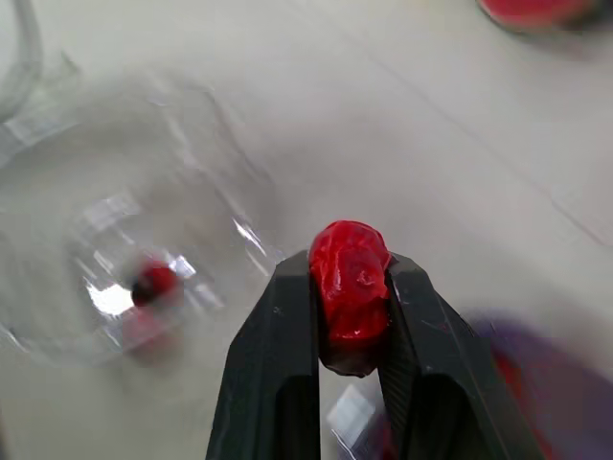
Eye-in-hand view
* **physical length of the single red cherry at (x=351, y=281):** 0.033 m.
* **estimated width of the single red cherry at (x=351, y=281):** 0.013 m.
